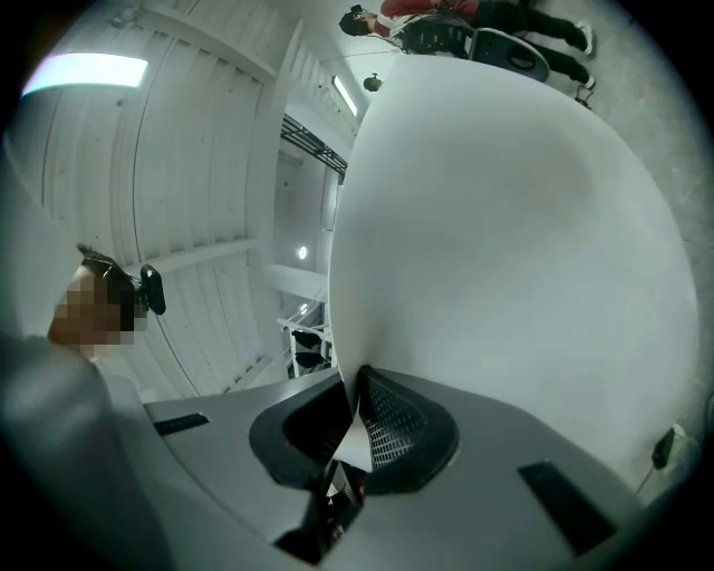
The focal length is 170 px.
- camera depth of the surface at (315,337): 127 cm
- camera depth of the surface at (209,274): 139 cm
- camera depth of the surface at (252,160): 129 cm
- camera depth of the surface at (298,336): 127 cm
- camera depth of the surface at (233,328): 178 cm
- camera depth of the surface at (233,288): 170 cm
